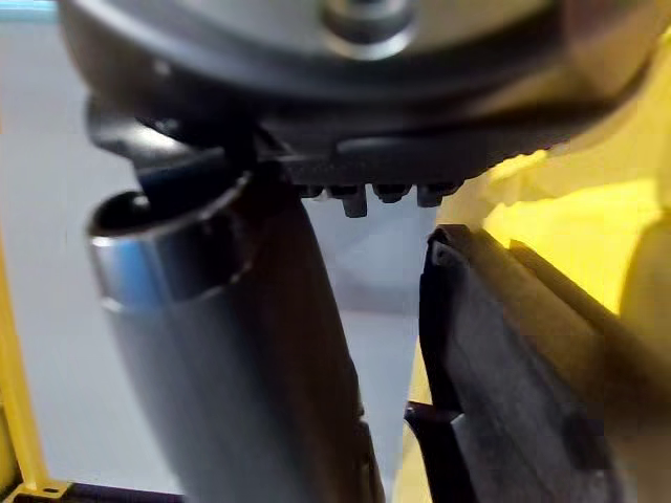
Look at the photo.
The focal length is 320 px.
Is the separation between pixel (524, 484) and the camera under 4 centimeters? No.
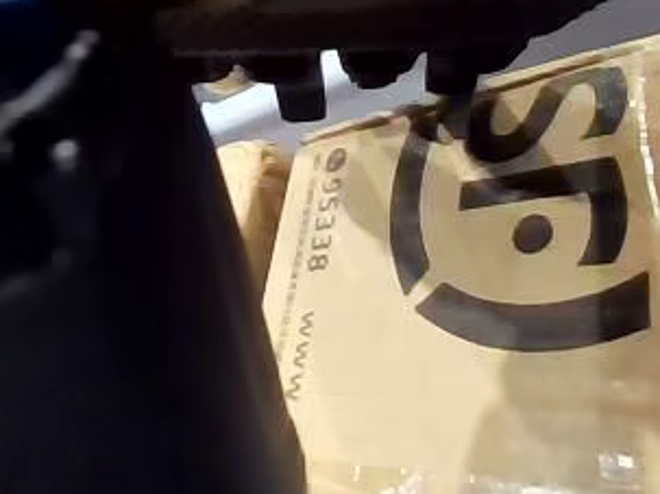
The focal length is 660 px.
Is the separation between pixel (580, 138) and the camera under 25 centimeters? Yes.
